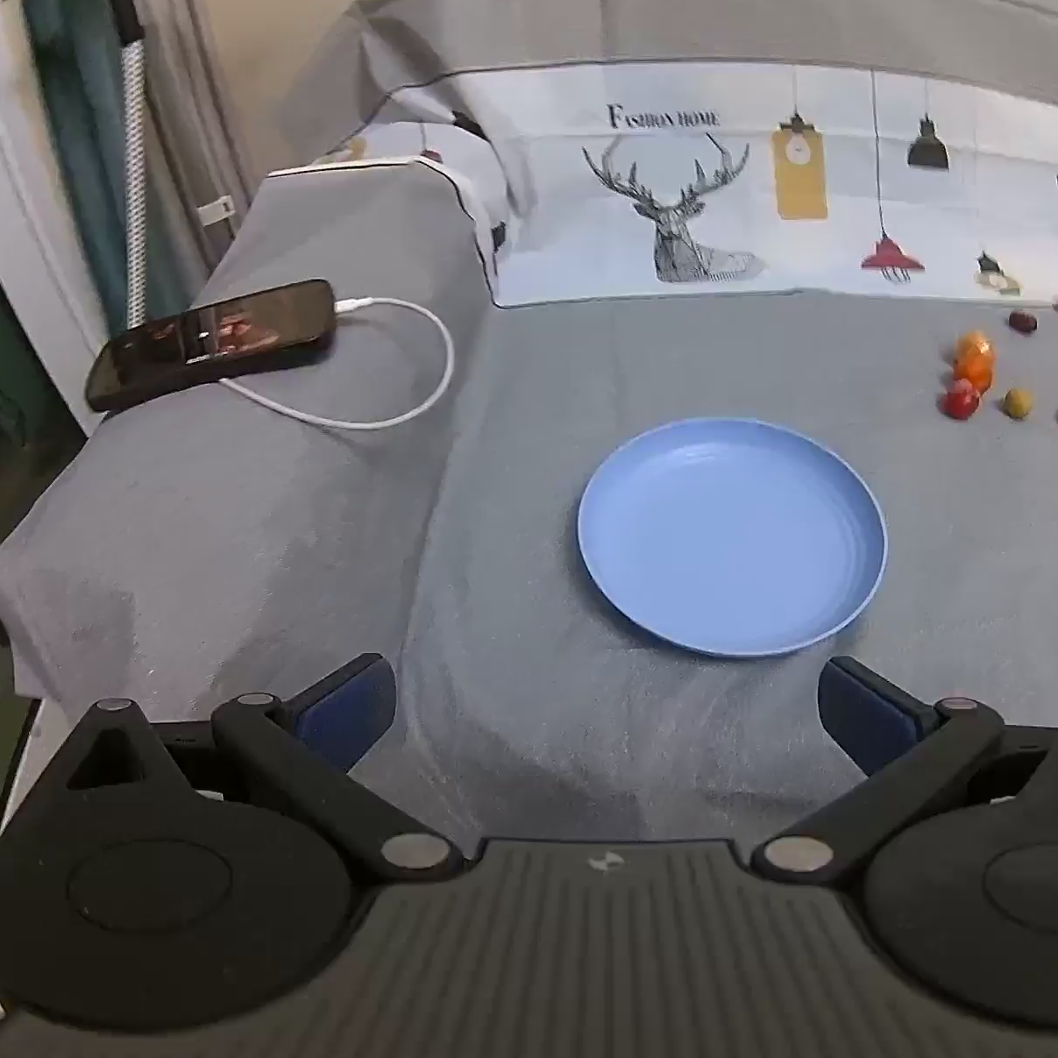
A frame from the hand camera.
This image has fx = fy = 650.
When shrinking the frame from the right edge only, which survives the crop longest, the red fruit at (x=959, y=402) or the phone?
the phone
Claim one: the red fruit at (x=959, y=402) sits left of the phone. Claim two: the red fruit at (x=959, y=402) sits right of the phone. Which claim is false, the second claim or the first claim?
the first claim
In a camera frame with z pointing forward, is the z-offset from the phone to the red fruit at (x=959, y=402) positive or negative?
positive
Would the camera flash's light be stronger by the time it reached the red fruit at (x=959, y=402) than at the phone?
no
